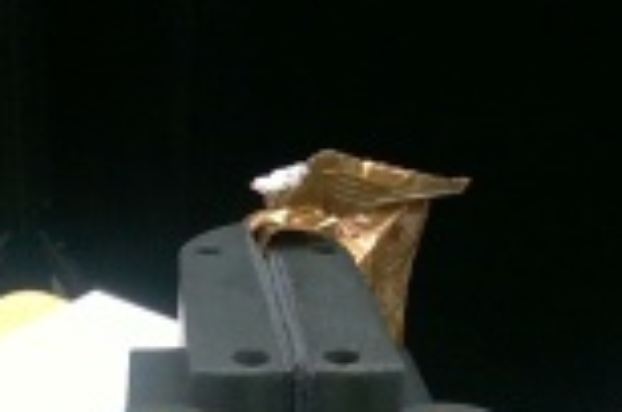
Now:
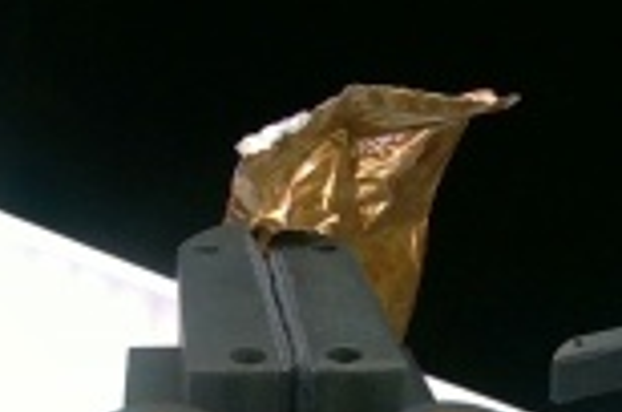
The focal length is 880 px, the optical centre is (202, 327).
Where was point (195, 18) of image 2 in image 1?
[334, 116]
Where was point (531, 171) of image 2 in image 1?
out of view
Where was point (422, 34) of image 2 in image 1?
[545, 117]
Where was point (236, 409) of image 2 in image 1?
on the gripper
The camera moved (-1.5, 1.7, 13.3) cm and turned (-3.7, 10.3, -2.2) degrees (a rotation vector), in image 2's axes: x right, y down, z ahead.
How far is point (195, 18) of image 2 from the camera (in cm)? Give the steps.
Same point in image 1: (334, 116)
Lens distortion: small
Without the rotation = (334, 116) rotated by (3.7, -10.3, 2.2) degrees = (185, 60)
Shift in y = 60 − 18 = 42 px
Pixels from centre = 60 − 327 = -267 px
Depth = (focal length × move down − pixels from centre × move ahead) / shift = (880 × 1.7 − (-267) × 13.3) / 42 = (1496 − (-3551.1)) / 42 = 5047.1 / 42 = 120.2 cm
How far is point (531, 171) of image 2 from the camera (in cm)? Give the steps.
Same point in image 1: out of view, so can't triangulate
Depth by eye ≈ 108.9 cm
